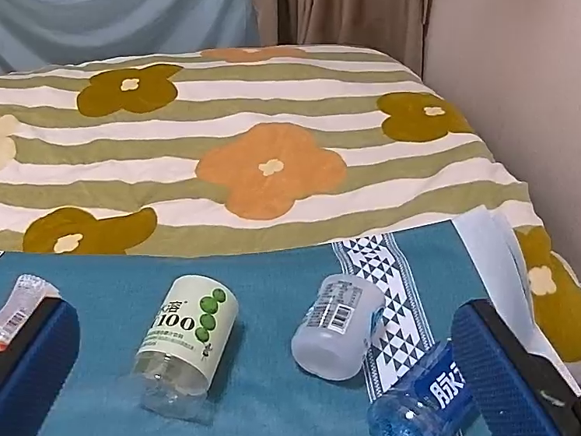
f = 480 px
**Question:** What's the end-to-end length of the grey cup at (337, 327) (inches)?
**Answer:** Around 4 inches

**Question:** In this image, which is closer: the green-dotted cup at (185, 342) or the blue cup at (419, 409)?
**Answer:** The blue cup

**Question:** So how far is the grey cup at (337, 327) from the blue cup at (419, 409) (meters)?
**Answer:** Around 0.09 meters

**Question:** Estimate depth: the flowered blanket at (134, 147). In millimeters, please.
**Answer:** Around 973 millimeters

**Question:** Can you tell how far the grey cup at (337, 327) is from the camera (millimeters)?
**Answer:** Around 348 millimeters

